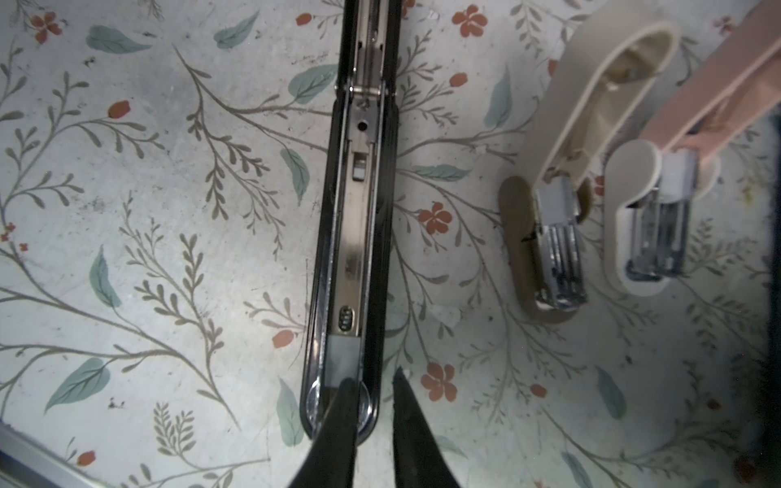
Prompt: Robot, how far up or down in your own frame do you need to shift to line up with the black stapler located at <358, 212>? Roughly is fine. Use a full sentence.
Response: In the eye-in-hand camera, the up/down gap between the gripper's aim and the black stapler located at <358, 212> is 0.05 meters up.

Prompt: How far apart are the fingertips and the beige stapler located at <544, 236>? Roughly is fine. Use a full sentence.
Response: Distance from the claw tips to the beige stapler located at <544, 236> is estimated at 0.09 meters.

Prompt: Along the line the hand is pointing, how far ahead of the fingertips does the black stapler located at <358, 212> lie? Roughly is fine. Use a full sentence.
Response: The approach-axis offset between the TCP and the black stapler located at <358, 212> is 0.04 meters.

